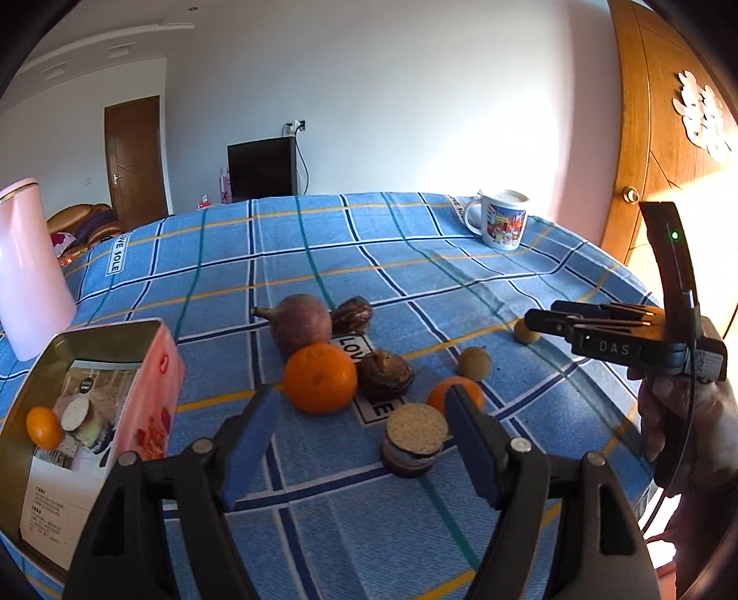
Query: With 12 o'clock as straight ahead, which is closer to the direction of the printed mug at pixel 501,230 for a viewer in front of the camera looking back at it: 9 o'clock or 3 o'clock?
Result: 9 o'clock
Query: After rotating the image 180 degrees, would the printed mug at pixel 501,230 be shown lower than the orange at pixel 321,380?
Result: yes
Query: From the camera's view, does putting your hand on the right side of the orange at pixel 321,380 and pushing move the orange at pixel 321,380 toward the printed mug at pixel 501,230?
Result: no
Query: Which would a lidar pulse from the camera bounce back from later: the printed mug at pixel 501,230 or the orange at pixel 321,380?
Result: the printed mug
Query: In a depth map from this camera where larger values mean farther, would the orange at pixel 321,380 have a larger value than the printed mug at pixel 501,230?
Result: no
